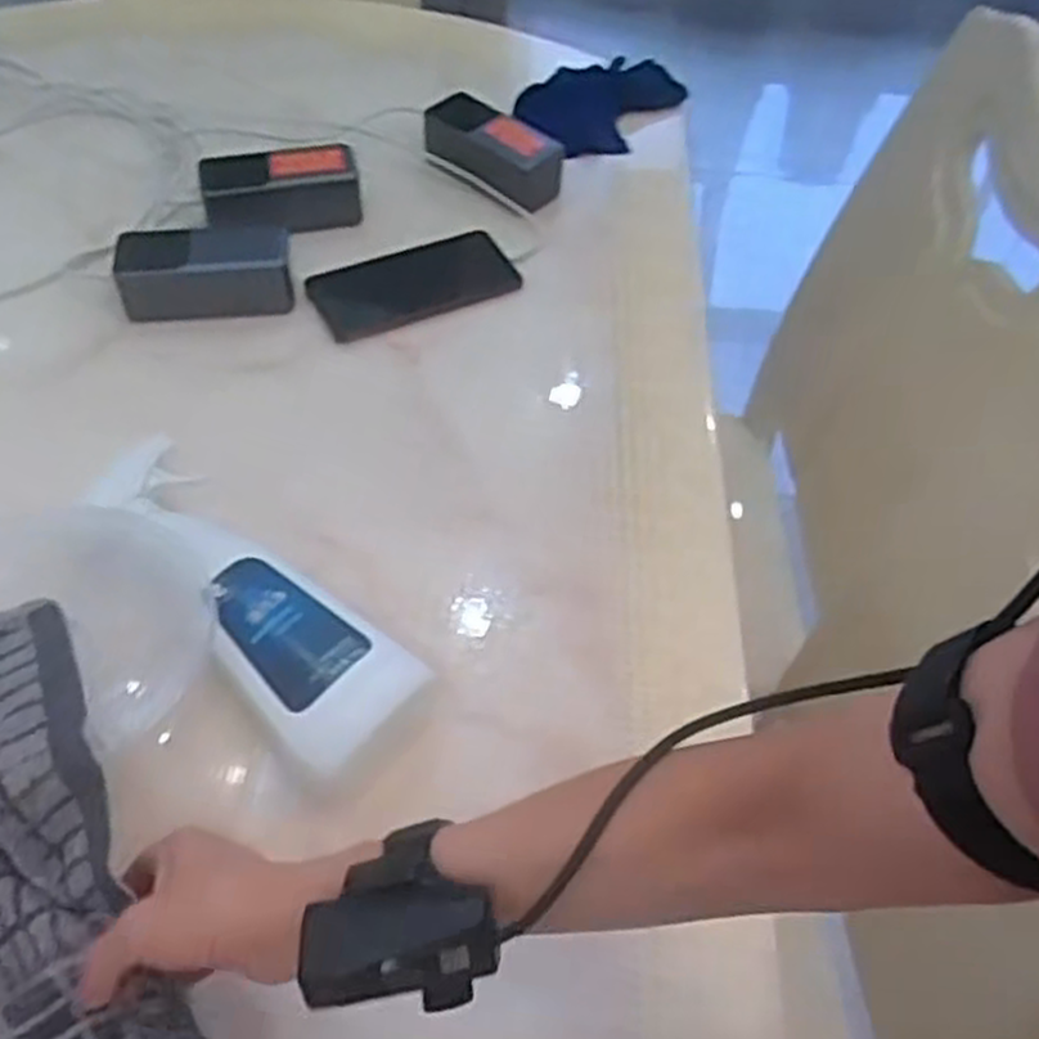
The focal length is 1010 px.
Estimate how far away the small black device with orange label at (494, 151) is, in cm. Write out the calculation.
Edge pixels: (424, 112), (560, 187)
Real span across the line of sight ≈ 13.8 cm
Span in the image = √((560 − 424)² + (187 − 112)²) = 155 px
Distance = focal length × real span / span in the image = 1010 × 13.8 / 155 = 89.9 cm
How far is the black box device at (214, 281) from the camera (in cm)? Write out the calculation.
Edge pixels: (113, 279), (289, 268)
Real span across the line of sight ≈ 13.9 cm
Span in the image = √((289 − 113)² + (279 − 268)²) = 176 px
Distance = focal length × real span / span in the image = 1010 × 13.9 / 176 = 79.8 cm
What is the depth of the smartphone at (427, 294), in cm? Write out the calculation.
Edge pixels: (318, 313), (507, 258)
Real span across the line of sight ≈ 16.2 cm
Span in the image = √((507 − 318)² + (313 − 258)²) = 197 px
Distance = focal length × real span / span in the image = 1010 × 16.2 / 197 = 83.1 cm
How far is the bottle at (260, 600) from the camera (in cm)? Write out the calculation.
Edge pixels: (106, 470), (378, 731)
Real span across the line of sight ≈ 22.7 cm
Span in the image = √((378 − 106)² + (731 − 470)²) = 377 px
Distance = focal length × real span / span in the image = 1010 × 22.7 / 377 = 60.8 cm
